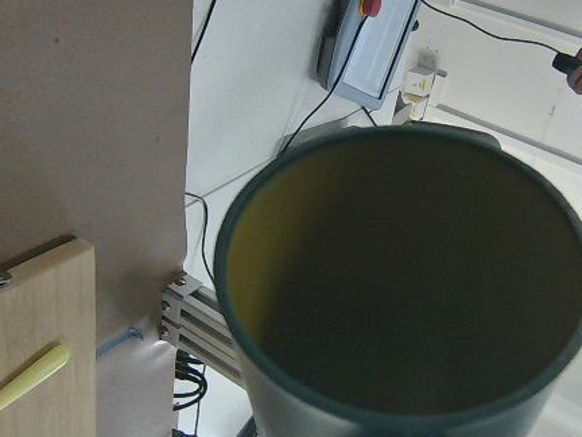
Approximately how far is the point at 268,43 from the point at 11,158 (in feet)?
1.39

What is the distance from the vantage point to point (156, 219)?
535 millimetres

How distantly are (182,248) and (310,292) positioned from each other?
421 millimetres

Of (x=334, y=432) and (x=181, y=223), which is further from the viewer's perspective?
(x=181, y=223)

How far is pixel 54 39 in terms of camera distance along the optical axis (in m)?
0.38

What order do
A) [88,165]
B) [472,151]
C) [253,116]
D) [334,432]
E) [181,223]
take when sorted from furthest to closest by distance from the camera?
1. [253,116]
2. [181,223]
3. [88,165]
4. [472,151]
5. [334,432]

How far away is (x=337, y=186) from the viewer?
0.16 meters

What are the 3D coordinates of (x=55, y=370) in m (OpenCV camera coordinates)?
(-0.171, 0.111, 0.473)

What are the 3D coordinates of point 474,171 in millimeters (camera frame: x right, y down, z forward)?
(46, -12, 155)

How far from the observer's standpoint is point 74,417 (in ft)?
1.75

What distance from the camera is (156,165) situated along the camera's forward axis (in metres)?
0.50

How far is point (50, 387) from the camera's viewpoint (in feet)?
1.61

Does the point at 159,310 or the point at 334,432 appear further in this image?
the point at 159,310

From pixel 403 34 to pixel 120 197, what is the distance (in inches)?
25.86

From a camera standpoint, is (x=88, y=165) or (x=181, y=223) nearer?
(x=88, y=165)

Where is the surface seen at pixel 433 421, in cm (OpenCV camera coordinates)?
(2.4, 3.4, 10.4)

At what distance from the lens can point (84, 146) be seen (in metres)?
0.43

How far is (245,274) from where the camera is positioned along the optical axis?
15.4cm

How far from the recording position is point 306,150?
0.16 meters

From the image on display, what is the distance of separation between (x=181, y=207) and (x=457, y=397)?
407 mm

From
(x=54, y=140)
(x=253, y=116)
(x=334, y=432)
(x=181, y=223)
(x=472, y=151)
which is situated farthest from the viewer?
(x=253, y=116)

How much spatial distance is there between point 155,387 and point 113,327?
135 mm

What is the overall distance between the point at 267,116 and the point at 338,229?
0.66 meters
